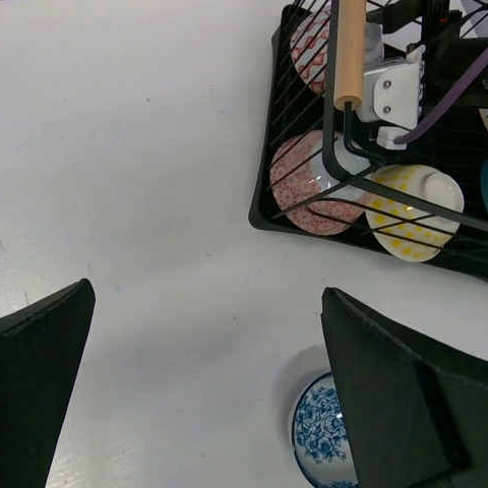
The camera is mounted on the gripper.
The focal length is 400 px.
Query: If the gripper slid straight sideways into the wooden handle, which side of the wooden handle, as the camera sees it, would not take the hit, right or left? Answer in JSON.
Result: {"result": "right"}
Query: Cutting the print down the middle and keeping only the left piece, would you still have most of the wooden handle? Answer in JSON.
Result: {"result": "no"}
